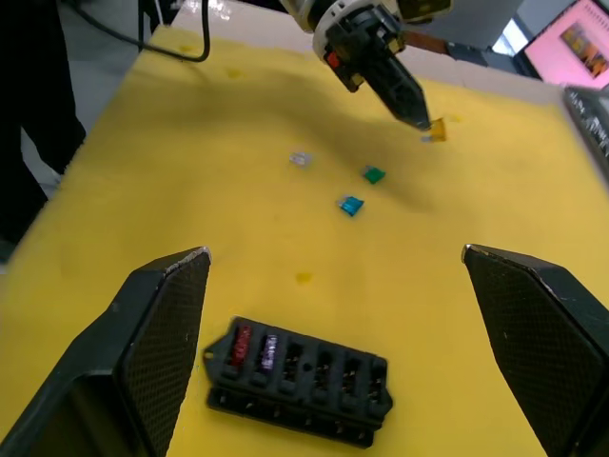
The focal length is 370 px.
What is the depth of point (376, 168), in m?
0.33
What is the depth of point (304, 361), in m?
0.19
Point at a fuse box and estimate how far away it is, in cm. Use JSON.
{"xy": [300, 382], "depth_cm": 18.6}
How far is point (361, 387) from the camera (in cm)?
19.0
